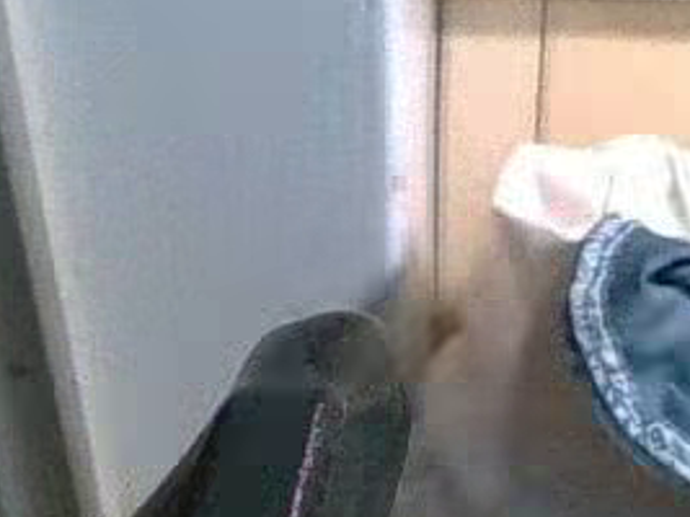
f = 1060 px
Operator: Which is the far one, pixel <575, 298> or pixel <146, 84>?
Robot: pixel <146, 84>
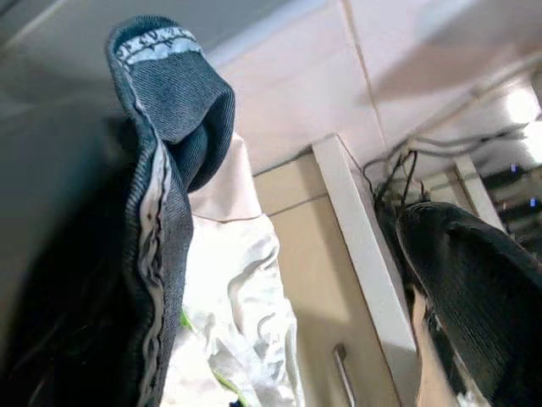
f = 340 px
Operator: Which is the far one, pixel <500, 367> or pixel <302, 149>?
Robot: pixel <302, 149>
